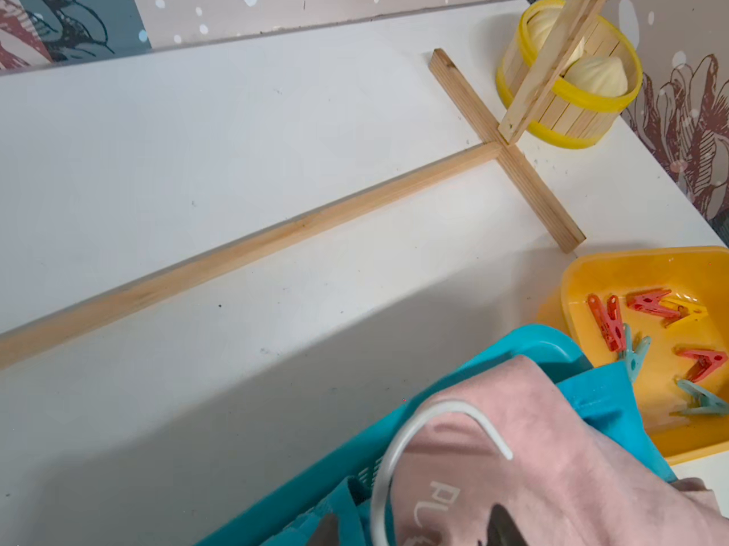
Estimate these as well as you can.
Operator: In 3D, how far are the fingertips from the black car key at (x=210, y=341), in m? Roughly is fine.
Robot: No black car key in view, so I can't say.
